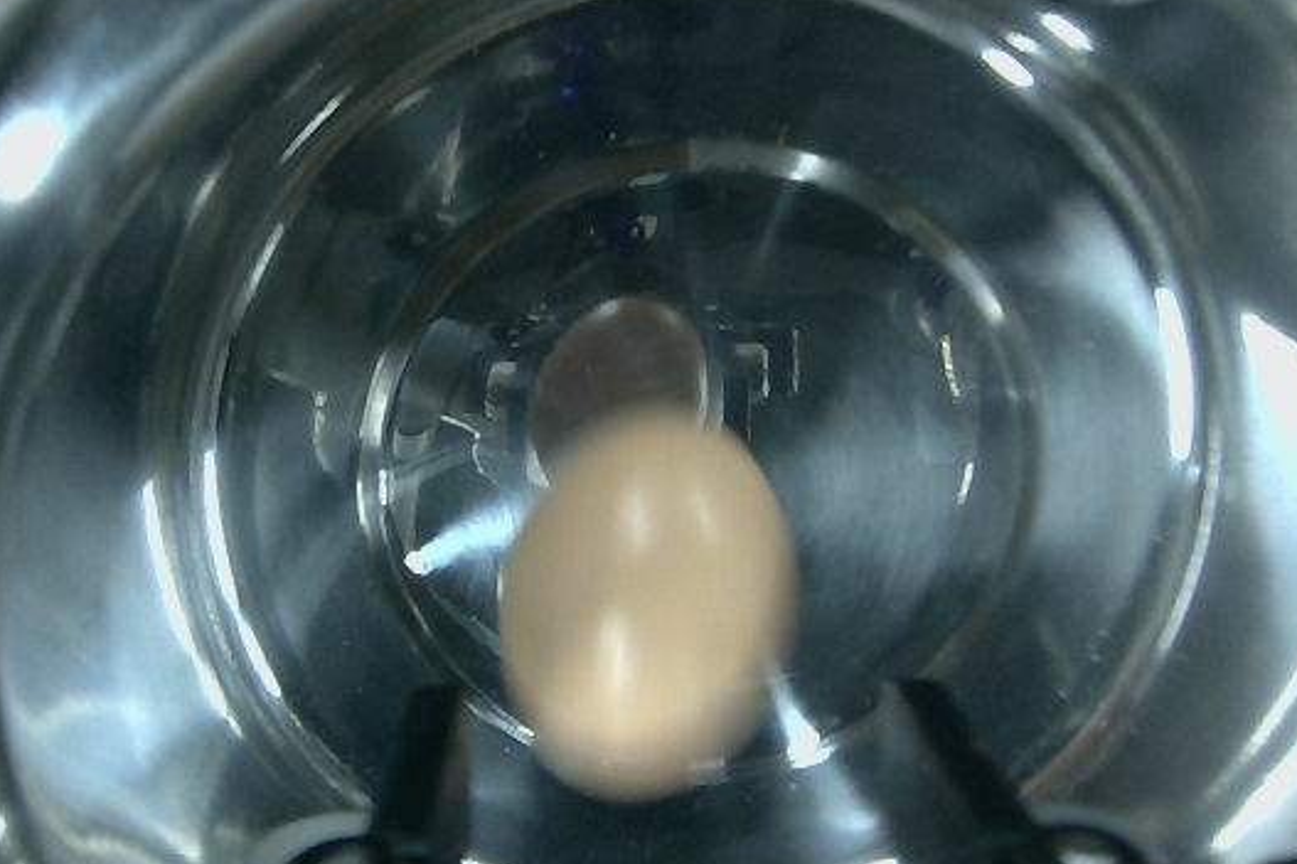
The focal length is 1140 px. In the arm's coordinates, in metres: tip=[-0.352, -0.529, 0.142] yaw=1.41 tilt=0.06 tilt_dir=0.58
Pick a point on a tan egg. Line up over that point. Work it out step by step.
Tan egg: at (653, 572)
Where the gripper would land: (665, 709)
Gap right in the picture: about -0.001 m
Gap up in the picture: about 0.018 m
Picture right, in the arm's axes = (cos(yaw), sin(yaw)) = (cos(1.41), sin(1.41)) = (0.160, 0.987)
Picture up, in the arm's axes = (-sin(yaw), cos(yaw)) = (-0.987, 0.160)
Move = gap right * picture right + gap up * picture up = -0.001 * (0.160, 0.987) + 0.018 * (-0.987, 0.160) = (-0.018, 0.002) m
New position = tip + move = (-0.352, -0.529) + (-0.018, 0.002) = (-0.370, -0.527) m
Distance to move = sqrt((-0.018)^2 + 0.002^2) = 0.018 m
Lined up to begin with (within 0.02 m)? 0.018 < 0.02, so yes
